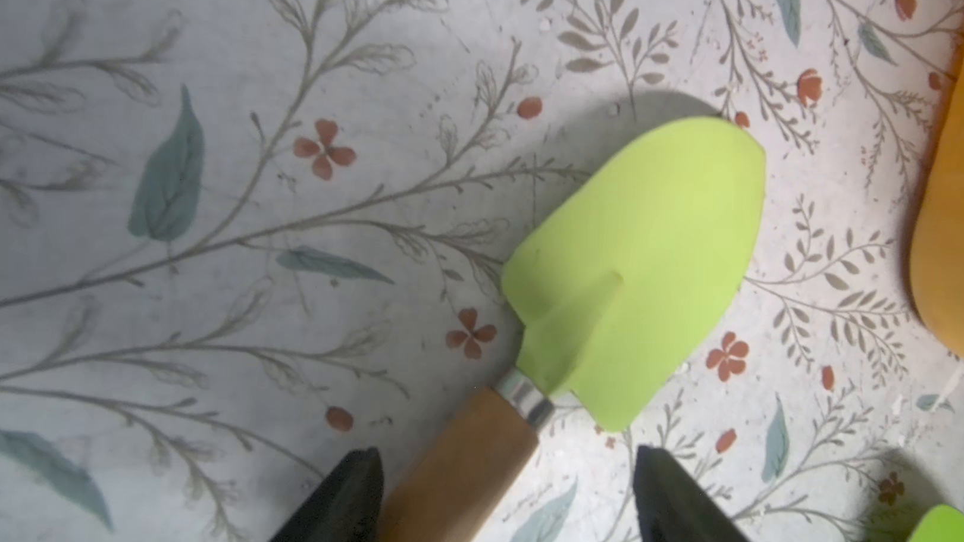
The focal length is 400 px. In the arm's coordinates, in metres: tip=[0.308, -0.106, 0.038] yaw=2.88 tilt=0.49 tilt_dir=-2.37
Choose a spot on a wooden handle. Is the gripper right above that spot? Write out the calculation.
Wooden handle: pixel (456, 491)
Where the gripper would land: (497, 459)
Gap right in the image ≈ -0.010 m
Gap up in the image ≈ -0.005 m
Image right, in the arm's axes = (cos(yaw), sin(yaw)) = (cos(2.88), sin(2.88)) = (-0.966, 0.259)
Image up, in the arm's axes = (-sin(yaw), cos(yaw)) = (-0.259, -0.966)
Move = gap right × image right + gap up × image up = -0.010 × (-0.966, 0.259) + (-0.005) × (-0.259, -0.966) = (0.011, 0.002) m
Target = tip + move = (0.308, -0.106) + (0.011, 0.002) = (0.319, -0.104) m
Length of the move = √(0.011² + 0.002²) = 0.011 m
Lined up (within 0.02 m)? 0.011 < 0.02, so yes
